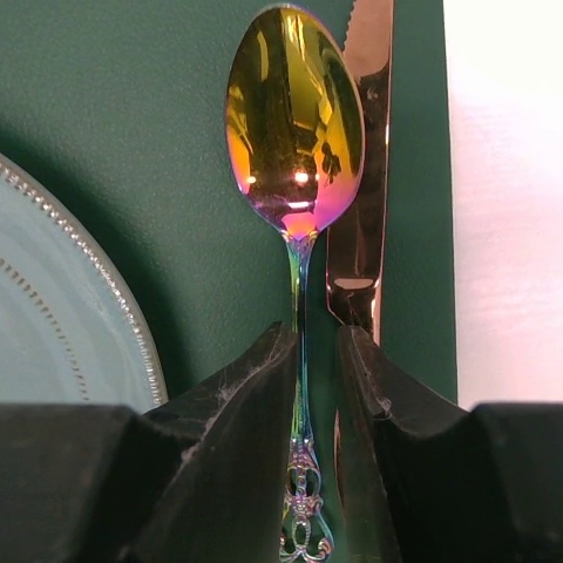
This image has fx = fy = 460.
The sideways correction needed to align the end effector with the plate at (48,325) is nine centimetres left.
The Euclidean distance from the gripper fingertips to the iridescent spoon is six centimetres.
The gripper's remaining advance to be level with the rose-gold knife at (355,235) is three centimetres.
